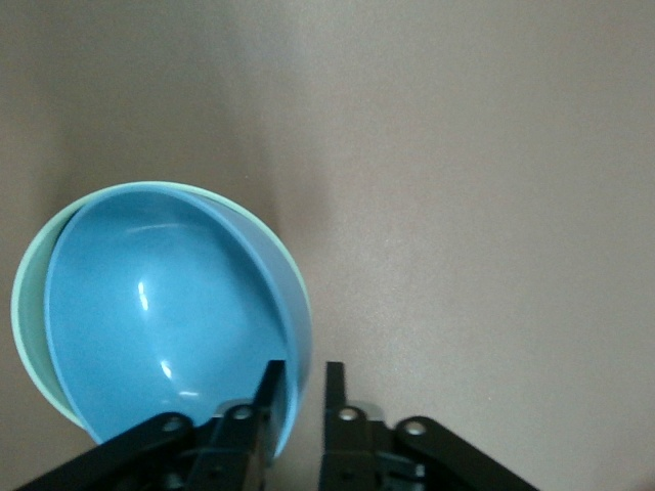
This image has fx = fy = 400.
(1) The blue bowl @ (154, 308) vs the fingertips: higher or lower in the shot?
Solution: Higher.
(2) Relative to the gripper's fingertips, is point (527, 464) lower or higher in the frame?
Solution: Lower.
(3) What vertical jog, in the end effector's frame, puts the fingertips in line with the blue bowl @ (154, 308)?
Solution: Up: 2.8 cm.
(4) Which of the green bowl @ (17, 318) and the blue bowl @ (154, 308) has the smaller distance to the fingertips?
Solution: The blue bowl.
